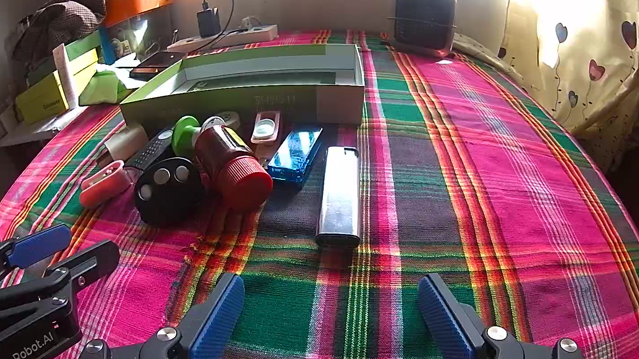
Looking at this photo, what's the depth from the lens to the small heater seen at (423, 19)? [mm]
369 mm
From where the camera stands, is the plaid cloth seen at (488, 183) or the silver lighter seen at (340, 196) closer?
the silver lighter
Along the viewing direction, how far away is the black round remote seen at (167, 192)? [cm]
14.3 cm
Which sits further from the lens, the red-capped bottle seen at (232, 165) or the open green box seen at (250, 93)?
the open green box
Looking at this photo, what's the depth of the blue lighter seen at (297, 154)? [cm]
17.1 cm
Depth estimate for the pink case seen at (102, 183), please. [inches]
6.0 in
